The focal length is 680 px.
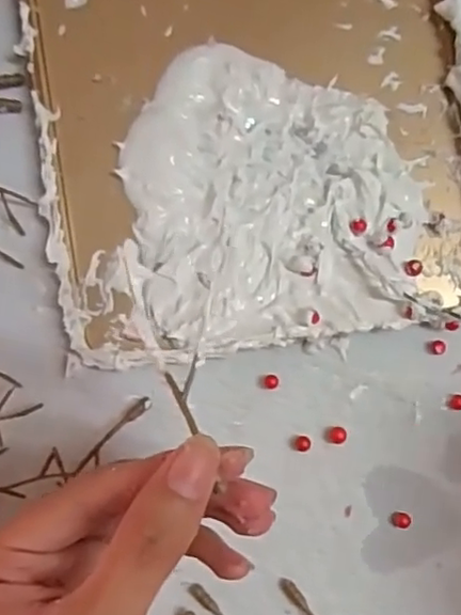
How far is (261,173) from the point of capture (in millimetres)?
309

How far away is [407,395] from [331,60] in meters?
0.156

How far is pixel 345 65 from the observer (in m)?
0.321

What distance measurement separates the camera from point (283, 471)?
289 millimetres

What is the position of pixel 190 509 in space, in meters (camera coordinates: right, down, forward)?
(-0.011, 0.058, 0.191)

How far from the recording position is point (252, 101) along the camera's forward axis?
31.2 cm

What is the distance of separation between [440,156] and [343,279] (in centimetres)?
7.4

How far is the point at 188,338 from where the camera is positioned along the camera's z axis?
289 millimetres

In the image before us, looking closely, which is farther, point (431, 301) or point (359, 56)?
point (359, 56)

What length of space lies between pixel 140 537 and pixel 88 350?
0.117 meters

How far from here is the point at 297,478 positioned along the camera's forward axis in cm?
28.8

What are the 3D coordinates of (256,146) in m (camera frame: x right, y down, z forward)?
(0.012, -0.070, 0.311)

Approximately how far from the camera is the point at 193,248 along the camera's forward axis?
11.87 inches

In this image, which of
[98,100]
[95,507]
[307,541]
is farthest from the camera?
[98,100]

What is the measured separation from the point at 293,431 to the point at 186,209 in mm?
107

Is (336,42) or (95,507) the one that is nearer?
(95,507)

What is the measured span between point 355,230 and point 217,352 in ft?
0.271

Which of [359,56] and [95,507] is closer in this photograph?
[95,507]

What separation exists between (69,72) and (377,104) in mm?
136

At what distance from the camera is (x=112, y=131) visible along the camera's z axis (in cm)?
31.0

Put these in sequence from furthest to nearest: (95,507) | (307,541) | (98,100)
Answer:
(98,100) > (307,541) > (95,507)

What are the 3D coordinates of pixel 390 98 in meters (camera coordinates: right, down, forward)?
(0.073, -0.094, 0.318)

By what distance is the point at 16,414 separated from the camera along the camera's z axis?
0.279 meters
